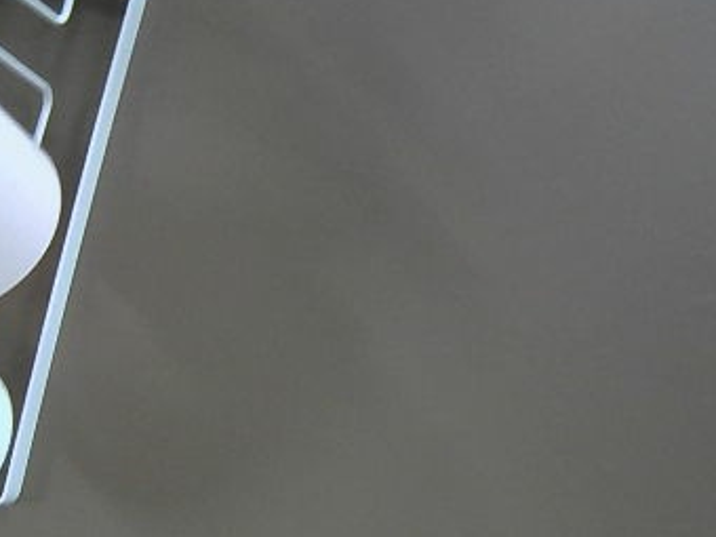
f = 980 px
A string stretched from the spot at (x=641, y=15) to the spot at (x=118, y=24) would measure 23 cm.
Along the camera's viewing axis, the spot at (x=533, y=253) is 42 cm out.
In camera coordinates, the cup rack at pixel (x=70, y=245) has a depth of 43 cm.
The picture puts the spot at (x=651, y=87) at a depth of 43 cm.
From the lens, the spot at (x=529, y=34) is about 44 cm away.
